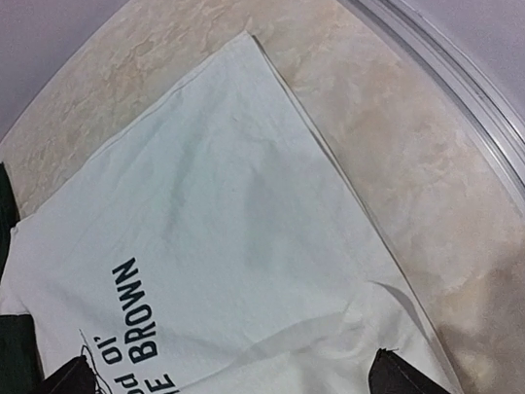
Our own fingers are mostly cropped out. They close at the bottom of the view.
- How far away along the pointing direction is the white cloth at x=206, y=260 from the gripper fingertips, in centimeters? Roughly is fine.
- 14 centimeters.
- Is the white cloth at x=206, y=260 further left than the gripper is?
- Yes.
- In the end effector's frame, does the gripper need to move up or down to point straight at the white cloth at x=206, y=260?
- Down.
